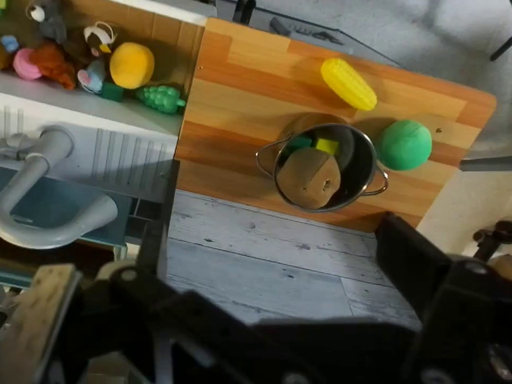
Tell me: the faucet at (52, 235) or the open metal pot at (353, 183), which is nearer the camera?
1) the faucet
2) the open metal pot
1
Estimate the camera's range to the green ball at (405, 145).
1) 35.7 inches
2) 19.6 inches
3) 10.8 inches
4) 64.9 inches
2
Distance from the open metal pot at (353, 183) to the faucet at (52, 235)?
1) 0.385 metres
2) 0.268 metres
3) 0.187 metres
1
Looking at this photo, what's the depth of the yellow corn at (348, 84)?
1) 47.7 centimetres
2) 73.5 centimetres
1
